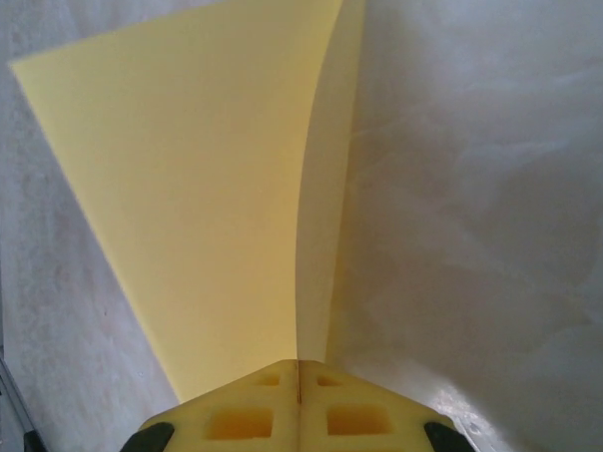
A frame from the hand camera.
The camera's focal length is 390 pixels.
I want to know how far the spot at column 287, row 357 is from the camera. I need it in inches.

Measured from the camera, the spot at column 287, row 357 is 5.3 inches away.

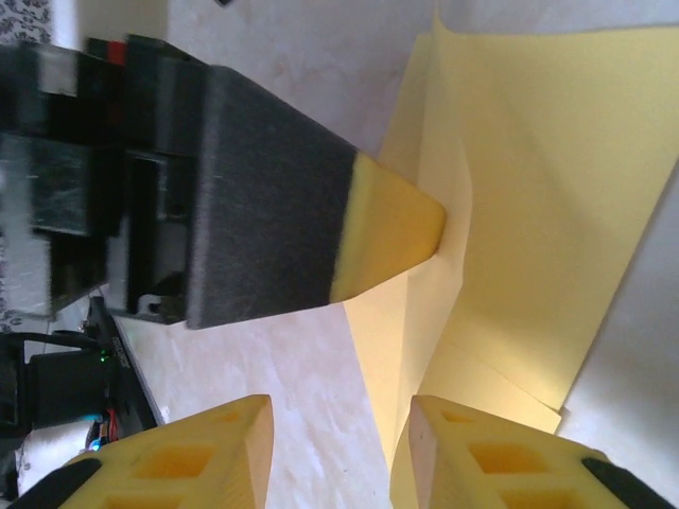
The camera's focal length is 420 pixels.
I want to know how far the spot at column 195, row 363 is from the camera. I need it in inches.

Measured from the camera, the spot at column 195, row 363 is 11.0 inches away.

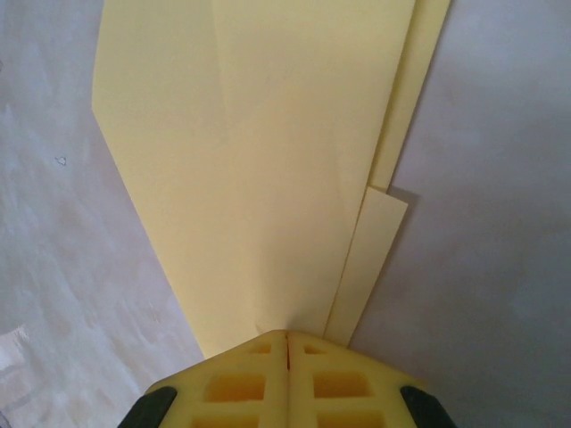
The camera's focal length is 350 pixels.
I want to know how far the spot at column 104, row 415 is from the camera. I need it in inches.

Measured from the camera, the spot at column 104, row 415 is 5.9 inches away.

